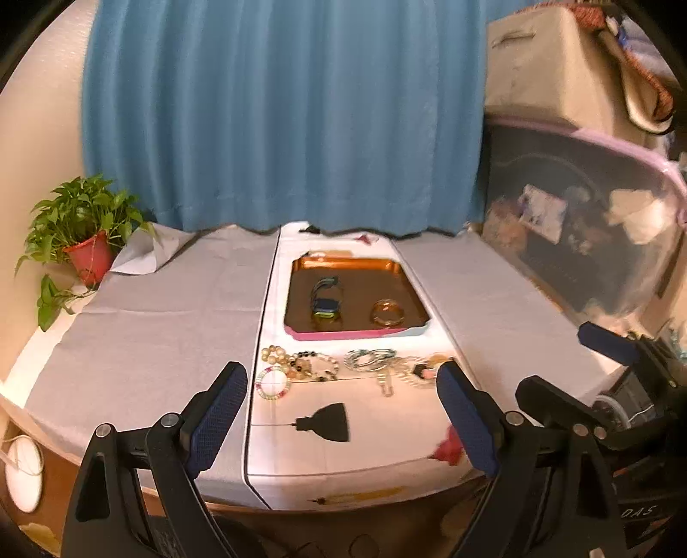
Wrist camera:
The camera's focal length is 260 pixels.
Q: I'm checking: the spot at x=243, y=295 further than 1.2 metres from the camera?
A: no
